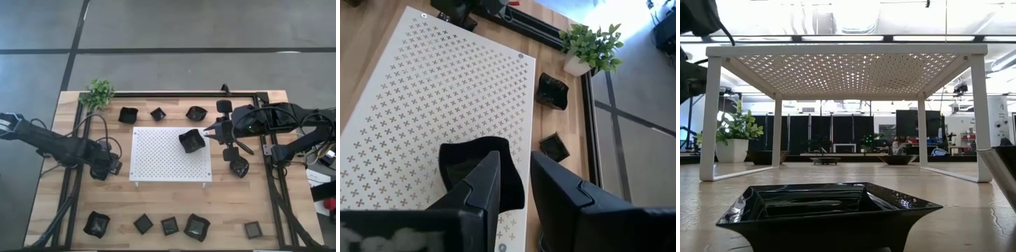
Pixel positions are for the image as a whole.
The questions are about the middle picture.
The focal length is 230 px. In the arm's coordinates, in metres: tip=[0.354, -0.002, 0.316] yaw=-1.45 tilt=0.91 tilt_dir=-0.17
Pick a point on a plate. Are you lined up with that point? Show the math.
Plate: at (459, 155)
Spot straight below the gripper: (454, 212)
Error right in the picture ~ -0.004 m
Error up in the picture ~ 0.055 m
Picture right, in the arm's axes = (cos(yaw), sin(yaw)) = (cos(-1.45), sin(-1.45)) = (0.121, -0.993)
Picture up, in the arm's axes = (-sin(yaw), cos(yaw)) = (0.993, 0.121)
Move = error right * picture right + error up * picture up = -0.004 * (0.121, -0.993) + 0.055 * (0.993, 0.121) = (0.054, 0.011) m
Target = tip + move = (0.354, -0.002) + (0.054, 0.011) = (0.408, 0.009) m
Distance to move = sqrt(0.054**2 + 0.011**2) = 0.055 m
Lined up (within 0.02 m)? 0.055 >= 0.02, so no
